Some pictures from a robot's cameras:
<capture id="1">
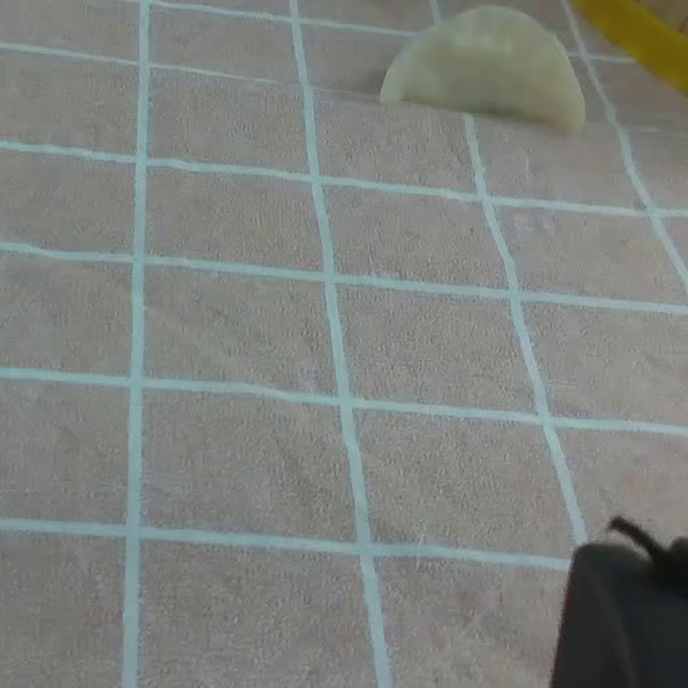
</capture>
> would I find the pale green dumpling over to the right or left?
right
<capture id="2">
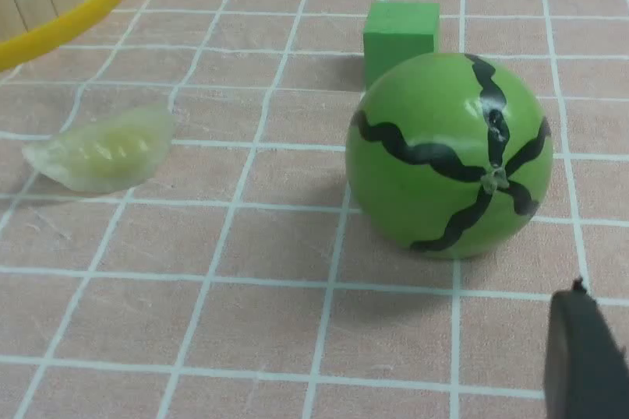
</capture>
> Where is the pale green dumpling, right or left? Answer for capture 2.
left
